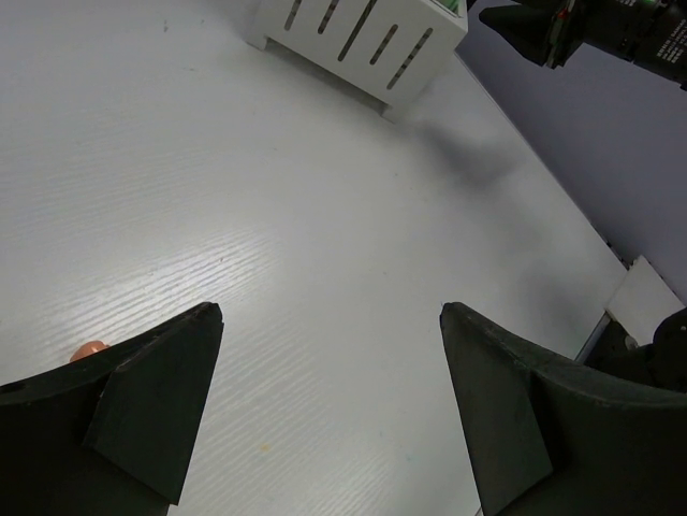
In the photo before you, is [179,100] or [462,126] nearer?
[179,100]

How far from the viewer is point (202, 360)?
0.133 m

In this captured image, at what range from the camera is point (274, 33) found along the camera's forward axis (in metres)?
0.424

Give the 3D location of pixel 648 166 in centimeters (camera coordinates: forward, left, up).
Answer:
(61.6, -44.9, 14.5)

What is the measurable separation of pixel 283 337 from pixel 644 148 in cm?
61.4

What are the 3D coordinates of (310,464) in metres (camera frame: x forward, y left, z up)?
(0.273, 0.023, -0.131)

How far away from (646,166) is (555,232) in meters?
0.201

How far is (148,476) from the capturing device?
9.8cm

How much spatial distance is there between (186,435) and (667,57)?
1.542 feet

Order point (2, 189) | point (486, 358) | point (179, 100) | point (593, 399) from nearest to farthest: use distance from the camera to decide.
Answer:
point (593, 399) → point (486, 358) → point (2, 189) → point (179, 100)

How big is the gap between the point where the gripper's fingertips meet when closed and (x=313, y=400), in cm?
16.6

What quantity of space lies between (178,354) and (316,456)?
19.4 centimetres

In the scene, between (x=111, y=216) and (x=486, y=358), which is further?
(x=111, y=216)

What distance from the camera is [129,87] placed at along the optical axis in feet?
1.110

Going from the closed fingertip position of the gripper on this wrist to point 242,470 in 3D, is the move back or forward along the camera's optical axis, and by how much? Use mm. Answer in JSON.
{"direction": "forward", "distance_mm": 103}

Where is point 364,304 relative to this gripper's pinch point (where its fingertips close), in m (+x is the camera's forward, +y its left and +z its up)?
(0.204, -0.021, -0.018)

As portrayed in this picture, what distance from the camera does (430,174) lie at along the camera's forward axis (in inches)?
19.07

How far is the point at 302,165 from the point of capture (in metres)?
0.393

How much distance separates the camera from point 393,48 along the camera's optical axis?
0.417m

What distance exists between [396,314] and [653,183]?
51.3 centimetres

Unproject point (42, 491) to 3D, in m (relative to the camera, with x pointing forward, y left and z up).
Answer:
(0.068, 0.050, -0.037)

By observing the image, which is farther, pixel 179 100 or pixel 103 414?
pixel 179 100

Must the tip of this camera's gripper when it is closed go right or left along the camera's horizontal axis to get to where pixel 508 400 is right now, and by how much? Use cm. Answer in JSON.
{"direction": "right", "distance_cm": 4.1}

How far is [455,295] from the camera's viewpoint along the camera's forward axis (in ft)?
1.356

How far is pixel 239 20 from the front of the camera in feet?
1.455

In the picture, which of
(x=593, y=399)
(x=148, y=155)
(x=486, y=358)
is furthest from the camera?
(x=148, y=155)

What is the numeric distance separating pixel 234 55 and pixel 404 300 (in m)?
0.293
